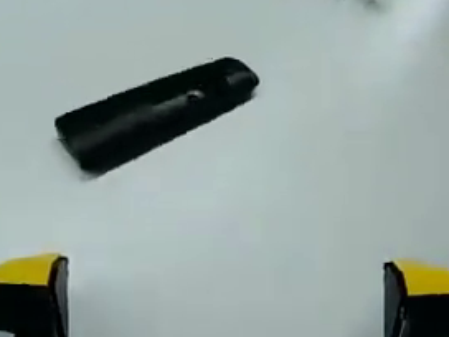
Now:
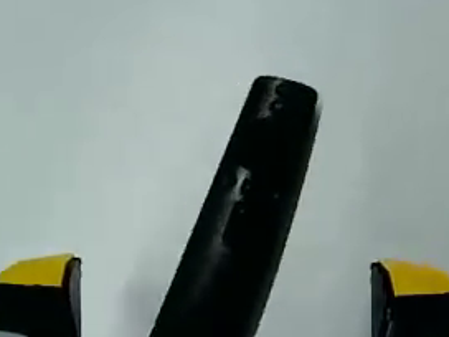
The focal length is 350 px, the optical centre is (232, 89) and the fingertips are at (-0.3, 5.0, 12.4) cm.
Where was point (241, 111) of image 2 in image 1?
[209, 63]
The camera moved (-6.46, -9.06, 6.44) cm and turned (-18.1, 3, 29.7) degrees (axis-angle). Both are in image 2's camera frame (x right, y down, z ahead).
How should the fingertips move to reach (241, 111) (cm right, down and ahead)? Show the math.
In image 1: (209, 63)
Lens distortion: small
Without the rotation = (209, 63) rotated by (18.1, -3, -29.7) degrees = (149, -29)
Parallax in y = -29 - 111 = -140 px
Pixels from centre = -29 - 89 = -118 px
Depth = (focal length * move down - pixels from centre * move ahead) / parallax = (350 * (-9.06) - (-118) * 6.44) / (-140) = (-3171 - (-759.92)) / (-140) = -2411.08 / (-140) = 17.2 cm
Right of the camera = (x - centre x) * depth / focal length = (241 - 232) * 17.2 / 350 = 0.4 cm
Down from the camera = (y - centre y) * depth / focal length = (111 - 89) * 17.2 / 350 = 1.1 cm
From the fingertips = (right, down, depth) - fingertips = (0.4, 1.1, 17.2) - (-0.3, 5.0, 12.4) = (0.7, -3.9, 4.8) cm
Between the fingers? no
